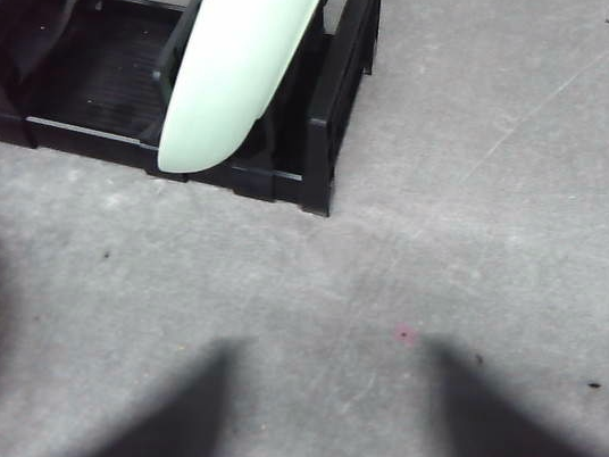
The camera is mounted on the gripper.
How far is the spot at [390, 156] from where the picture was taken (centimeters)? 29.4 cm
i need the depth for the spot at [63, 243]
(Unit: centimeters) 27.7 cm
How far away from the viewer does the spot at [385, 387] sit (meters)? 0.236 m
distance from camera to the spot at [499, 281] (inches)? 10.1 in
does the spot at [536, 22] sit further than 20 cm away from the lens yep
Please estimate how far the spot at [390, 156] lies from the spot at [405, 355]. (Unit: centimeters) 11.4 cm
